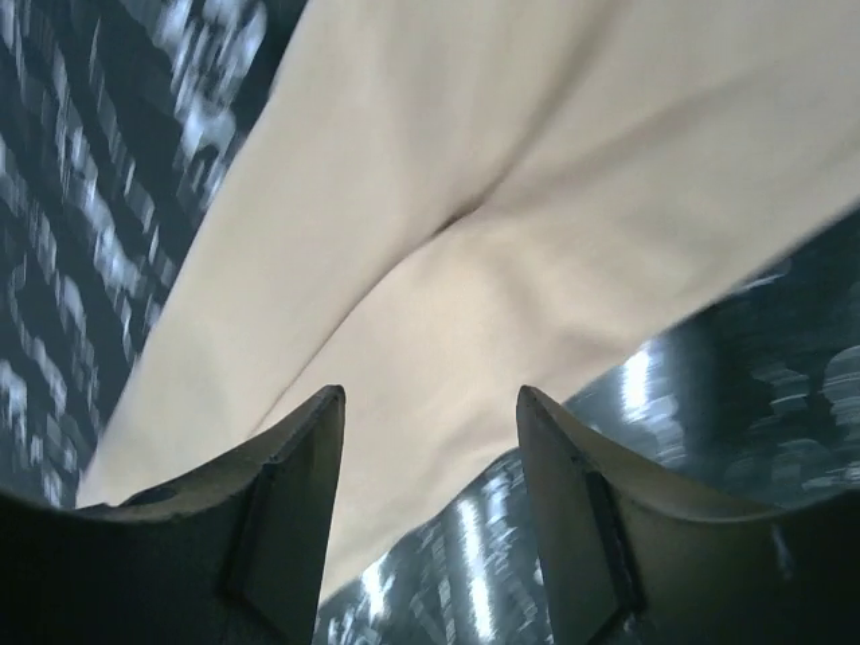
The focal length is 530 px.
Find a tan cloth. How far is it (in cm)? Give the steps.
Pixel: (479, 195)
Edges: (300, 26), (572, 391)
Size in pixels = √((572 - 300)² + (391 - 26)²) = 455 px
Actual size ≈ 21.6 cm
Depth = focal length · actual size / size in pixels = 530 · 21.6 / 455 = 25.2 cm
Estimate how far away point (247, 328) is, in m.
0.308
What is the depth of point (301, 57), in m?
0.239
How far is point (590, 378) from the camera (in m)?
0.265
